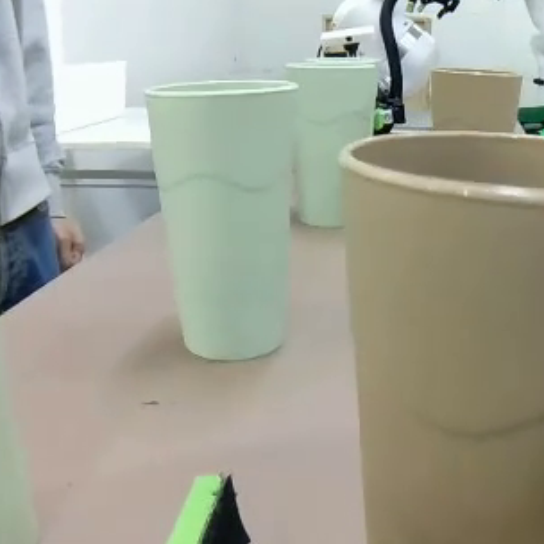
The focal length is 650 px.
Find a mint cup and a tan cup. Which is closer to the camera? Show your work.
Mint cup: pixel (221, 133), depth ≈ 32.7 cm
Tan cup: pixel (471, 97), depth ≈ 55.6 cm
Depths: 32.7 < 55.6
Answer: mint cup
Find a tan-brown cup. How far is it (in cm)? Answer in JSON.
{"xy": [518, 262], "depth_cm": 11.6}
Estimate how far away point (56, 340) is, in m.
0.405
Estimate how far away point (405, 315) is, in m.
0.133
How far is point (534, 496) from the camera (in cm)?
14.1
